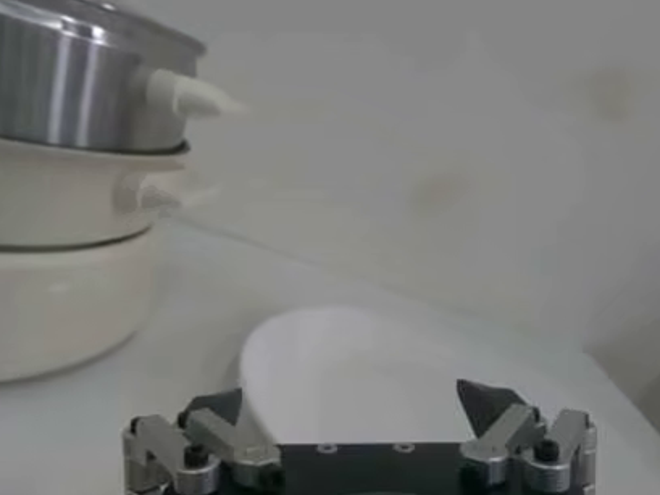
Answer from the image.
**The spot at pixel (620, 24) — depth? (in millimetres) Reply in plain English.**
Depth: 642 mm.

**Estimate the distance between the camera and the spot at pixel (626, 18). (in millimetres) Reply in plain English.**
I'd estimate 640 mm.

**Estimate, in the real 3D scene, the distance from the spot at pixel (626, 18) to the spot at pixel (357, 141). (in millimetres) Reply in plain English.**
Roughly 349 mm.

